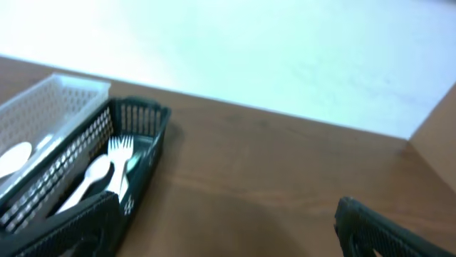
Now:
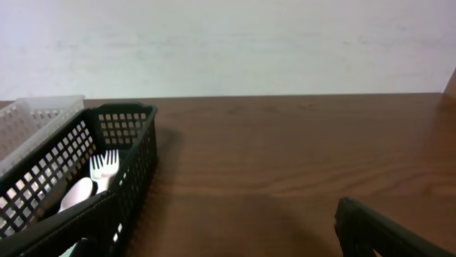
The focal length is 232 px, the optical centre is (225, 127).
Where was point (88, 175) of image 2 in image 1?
[106, 153]
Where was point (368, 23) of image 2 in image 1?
[361, 70]
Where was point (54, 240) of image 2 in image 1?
on the gripper
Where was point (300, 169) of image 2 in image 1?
[274, 184]
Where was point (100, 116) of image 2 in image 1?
[123, 106]
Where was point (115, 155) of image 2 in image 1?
[130, 141]
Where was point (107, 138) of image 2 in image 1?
[124, 124]
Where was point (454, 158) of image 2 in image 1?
[391, 199]
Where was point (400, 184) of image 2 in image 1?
hidden
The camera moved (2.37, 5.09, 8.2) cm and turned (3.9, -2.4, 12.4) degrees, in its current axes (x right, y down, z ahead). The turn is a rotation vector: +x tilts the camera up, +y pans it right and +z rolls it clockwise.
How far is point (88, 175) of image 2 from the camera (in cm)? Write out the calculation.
In image 1: (106, 153)
Lens distortion: small
Corrected for the turn = (106, 153) rotated by (-3.9, 2.4, -12.4) degrees = (126, 192)
Disparity in x = 126 - 88 = 38 px
Pixels from centre = 126 - 225 = -99 px
Depth = (focal length * move right - pixels from centre * move ahead) / disparity = (232 * 2.37 - (-99) * 8.2) / 38 = (549.84 - (-811.8)) / 38 = 1361.64 / 38 = 35.8 cm
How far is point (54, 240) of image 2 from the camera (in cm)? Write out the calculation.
In image 1: it moves with the camera, so can't triangulate
Depth ≈ 6.3 cm
